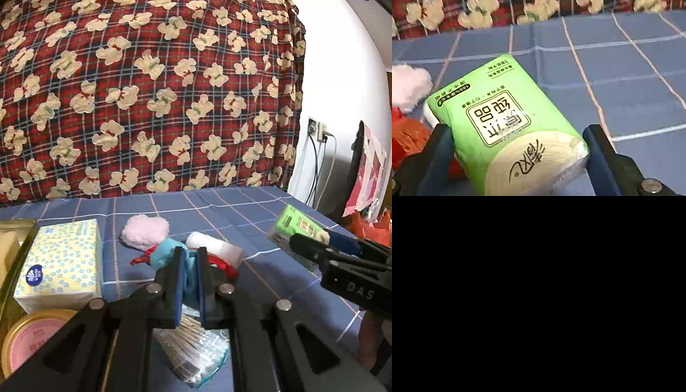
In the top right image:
How wide is the green tissue pack @ (513, 131) from the gripper's point of view? Roughly is fine.
5 cm
The green tissue pack @ (513, 131) or the red satin pouch @ (395, 138), farther from camera?
the red satin pouch
Can you estimate how far the red satin pouch @ (395, 138) is from the green tissue pack @ (513, 131)? Roughly is fine.
12 cm
